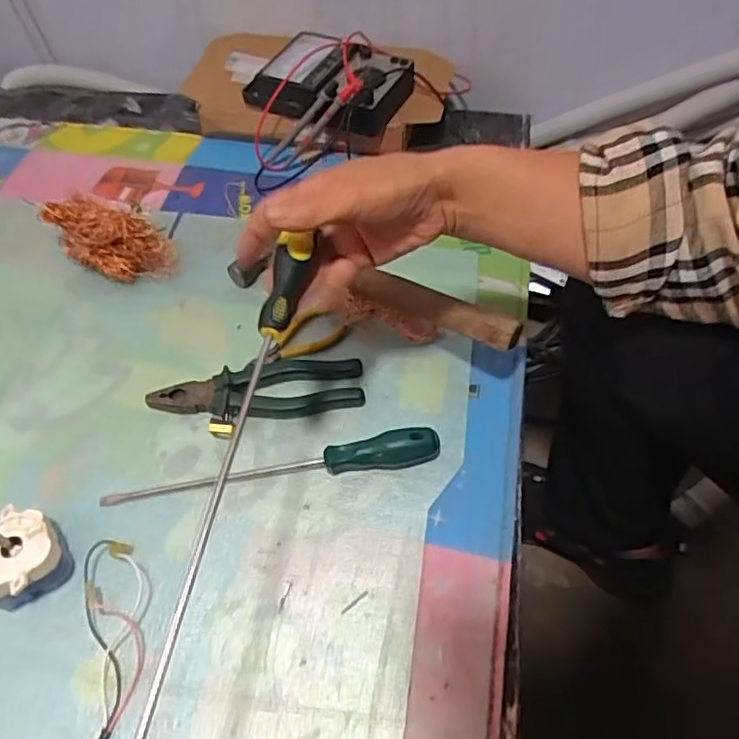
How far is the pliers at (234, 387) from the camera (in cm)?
56.9
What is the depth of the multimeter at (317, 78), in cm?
74.5
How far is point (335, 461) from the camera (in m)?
0.512
